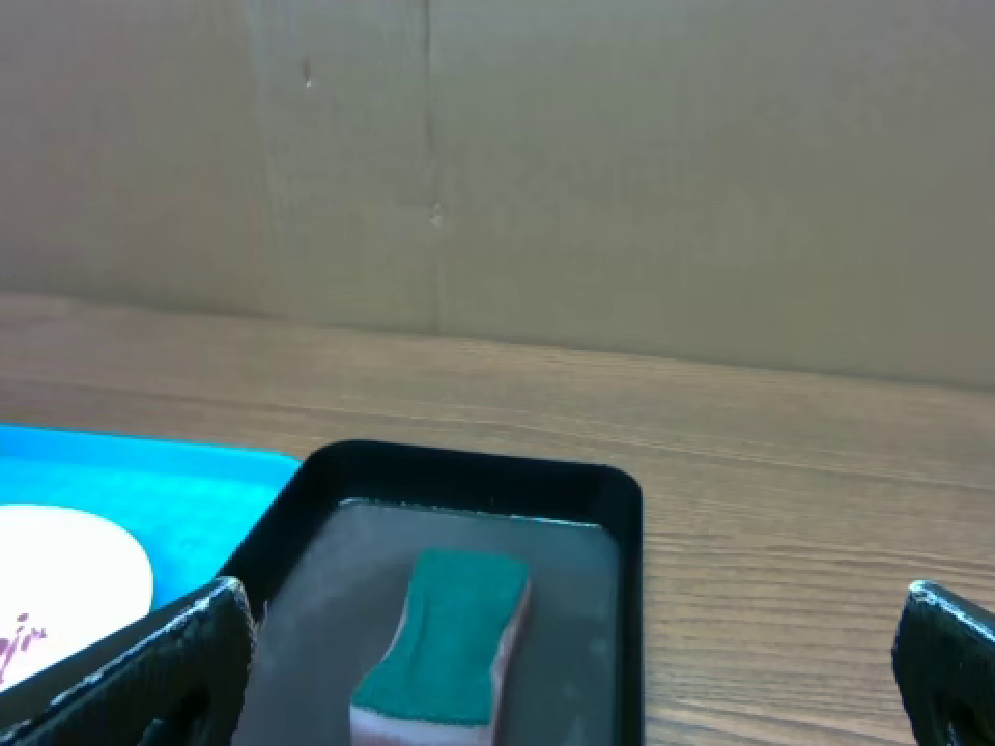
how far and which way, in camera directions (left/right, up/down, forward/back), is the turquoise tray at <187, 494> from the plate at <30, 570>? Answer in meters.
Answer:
0.036m to the right, 0.024m up, 0.073m forward.
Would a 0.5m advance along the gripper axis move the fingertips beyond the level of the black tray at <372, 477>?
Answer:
Yes.
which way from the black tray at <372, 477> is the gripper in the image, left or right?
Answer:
Right.
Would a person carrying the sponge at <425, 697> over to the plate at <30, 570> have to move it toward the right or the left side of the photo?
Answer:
Left.
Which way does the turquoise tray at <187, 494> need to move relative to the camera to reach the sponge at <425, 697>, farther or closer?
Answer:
Closer.
